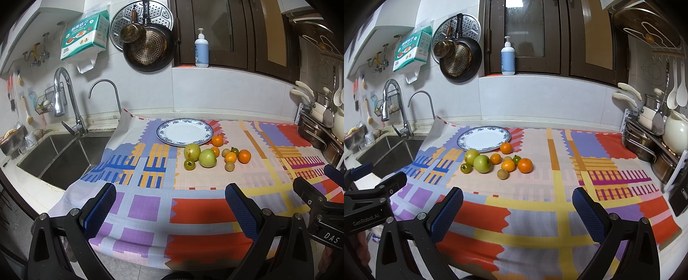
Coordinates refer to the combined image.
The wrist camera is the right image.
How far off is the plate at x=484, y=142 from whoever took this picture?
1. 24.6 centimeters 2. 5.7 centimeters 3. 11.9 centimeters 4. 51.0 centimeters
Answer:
4.
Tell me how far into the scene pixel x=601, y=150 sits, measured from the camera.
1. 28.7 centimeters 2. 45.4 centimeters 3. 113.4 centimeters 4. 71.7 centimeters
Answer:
2.
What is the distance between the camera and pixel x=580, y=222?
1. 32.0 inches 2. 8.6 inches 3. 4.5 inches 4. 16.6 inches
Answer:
2.
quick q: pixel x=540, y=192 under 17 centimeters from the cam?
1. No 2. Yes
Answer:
1.
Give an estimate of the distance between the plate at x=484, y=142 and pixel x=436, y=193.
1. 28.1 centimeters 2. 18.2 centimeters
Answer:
1.
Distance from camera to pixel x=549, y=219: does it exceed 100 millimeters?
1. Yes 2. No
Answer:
1.
